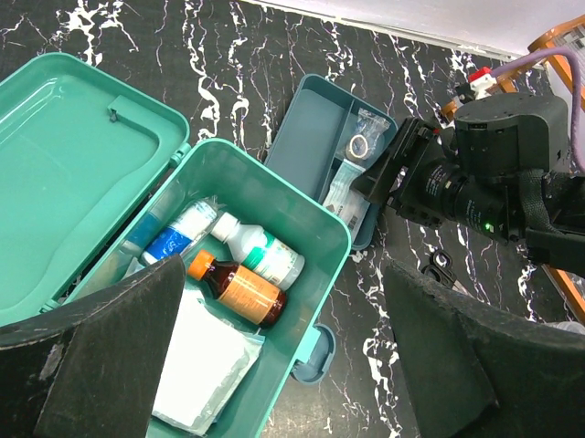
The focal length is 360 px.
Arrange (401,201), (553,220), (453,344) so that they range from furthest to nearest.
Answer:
(401,201), (553,220), (453,344)

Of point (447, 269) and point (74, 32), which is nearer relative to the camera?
point (74, 32)

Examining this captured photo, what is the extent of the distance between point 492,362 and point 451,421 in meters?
0.028

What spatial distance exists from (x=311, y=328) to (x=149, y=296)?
0.601 feet

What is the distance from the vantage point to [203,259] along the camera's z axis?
1.146ft

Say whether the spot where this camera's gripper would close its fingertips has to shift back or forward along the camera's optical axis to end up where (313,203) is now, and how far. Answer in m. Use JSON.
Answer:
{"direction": "forward", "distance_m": 0.162}

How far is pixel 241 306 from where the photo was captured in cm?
34.7

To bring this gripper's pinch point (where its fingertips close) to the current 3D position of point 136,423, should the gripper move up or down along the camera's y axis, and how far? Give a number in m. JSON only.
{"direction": "down", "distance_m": 0.042}

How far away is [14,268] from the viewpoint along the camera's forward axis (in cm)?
25.4

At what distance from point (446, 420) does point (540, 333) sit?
1.37 inches

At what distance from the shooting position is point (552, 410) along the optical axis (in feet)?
0.189

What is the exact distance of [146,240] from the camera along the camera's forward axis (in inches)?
13.41

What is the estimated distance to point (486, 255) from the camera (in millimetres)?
531

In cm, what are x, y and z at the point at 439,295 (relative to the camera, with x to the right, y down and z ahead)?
(4.3, 2.1, 10.1)

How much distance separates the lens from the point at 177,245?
1.147 ft

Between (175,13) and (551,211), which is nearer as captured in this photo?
(551,211)

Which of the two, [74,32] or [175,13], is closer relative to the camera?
[74,32]

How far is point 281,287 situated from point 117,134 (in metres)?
0.213

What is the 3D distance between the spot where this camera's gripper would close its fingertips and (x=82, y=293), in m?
0.176

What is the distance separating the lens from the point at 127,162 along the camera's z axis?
0.989ft

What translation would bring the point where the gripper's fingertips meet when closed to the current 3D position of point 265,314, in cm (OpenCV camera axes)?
(-1.8, 7.3, 20.4)

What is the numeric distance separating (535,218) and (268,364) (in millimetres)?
236

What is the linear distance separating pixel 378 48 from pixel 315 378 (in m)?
0.528

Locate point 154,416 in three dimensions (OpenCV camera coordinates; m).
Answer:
(-0.104, 0.154, 0.279)

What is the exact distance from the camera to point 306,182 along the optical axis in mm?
461

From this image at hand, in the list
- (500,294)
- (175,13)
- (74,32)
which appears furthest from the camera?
(500,294)

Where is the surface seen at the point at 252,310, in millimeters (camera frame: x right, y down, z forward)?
(-32, 87, 350)
